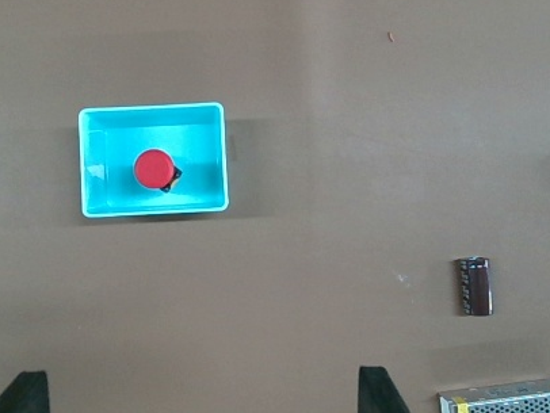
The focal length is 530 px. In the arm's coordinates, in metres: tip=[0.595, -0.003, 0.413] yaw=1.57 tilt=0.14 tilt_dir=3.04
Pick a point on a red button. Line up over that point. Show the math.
Red button: pixel (152, 169)
Spot straight below the gripper: (227, 257)
Offset right in the image: about -0.069 m
Offset up in the image: about 0.093 m
Image right, in the arm's axes = (cos(yaw), sin(yaw)) = (cos(1.57), sin(1.57)) = (0.001, 1.000)
Image up, in the arm's axes = (-sin(yaw), cos(yaw)) = (-1.000, 0.001)
Move = offset right * image right + offset up * image up = -0.069 * (0.001, 1.000) + 0.093 * (-1.000, 0.001) = (-0.093, -0.069) m
New position = tip + move = (0.595, -0.003) + (-0.093, -0.069) = (0.502, -0.072) m
Distance to move = sqrt((-0.093)^2 + (-0.069)^2) = 0.116 m
Lined up to begin with (within 0.02 m)? 0.116 >= 0.02, so no
